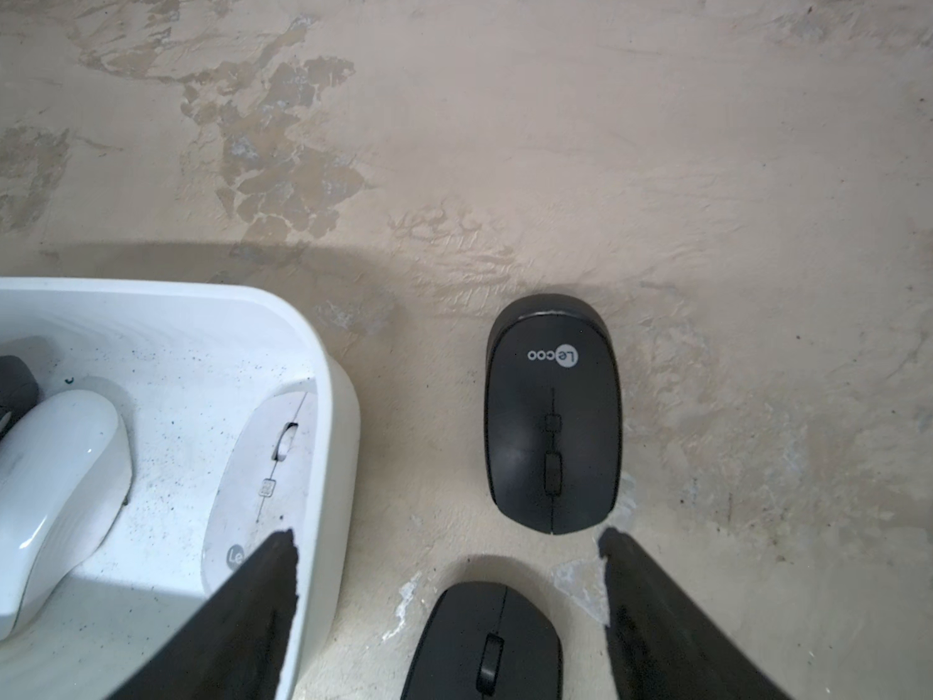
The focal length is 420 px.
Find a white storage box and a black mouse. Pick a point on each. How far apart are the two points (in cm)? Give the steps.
White storage box: pixel (185, 350), depth ≈ 24.4 cm
Black mouse: pixel (553, 408), depth ≈ 17.9 cm
Offset across the image ≈ 19.7 cm
Depth offset = 24.4 - 17.9 = 6.5 cm
Distance = √(offset across the image² + depth offset²) = √(19.7² + 6.5²) = 20.7 cm
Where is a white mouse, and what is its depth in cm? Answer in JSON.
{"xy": [51, 489], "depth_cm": 20.3}
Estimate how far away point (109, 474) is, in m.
0.211
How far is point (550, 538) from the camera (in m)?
0.192
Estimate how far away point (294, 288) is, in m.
0.250
